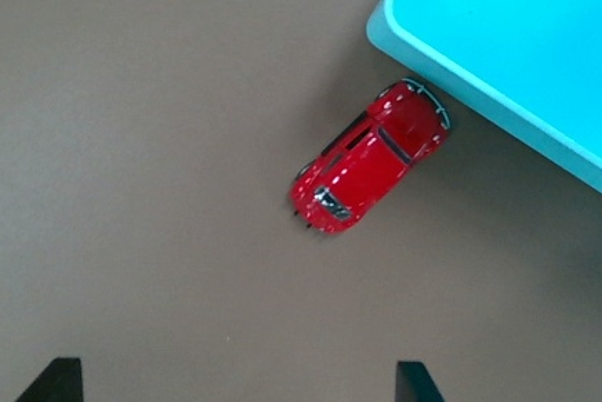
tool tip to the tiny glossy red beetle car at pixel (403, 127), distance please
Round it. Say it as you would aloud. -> Twenty centimetres.
